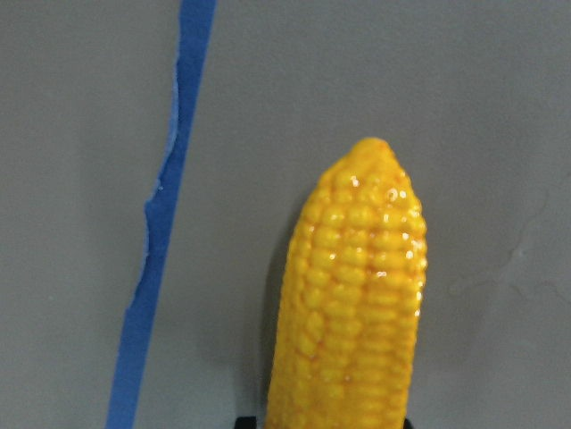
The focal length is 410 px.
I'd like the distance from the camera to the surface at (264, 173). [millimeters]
133
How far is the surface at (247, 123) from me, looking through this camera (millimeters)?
129
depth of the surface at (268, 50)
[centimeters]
12.4
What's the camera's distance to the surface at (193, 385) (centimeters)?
15.1
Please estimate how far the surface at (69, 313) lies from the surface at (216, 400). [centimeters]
6.1
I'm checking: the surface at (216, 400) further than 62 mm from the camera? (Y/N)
Y
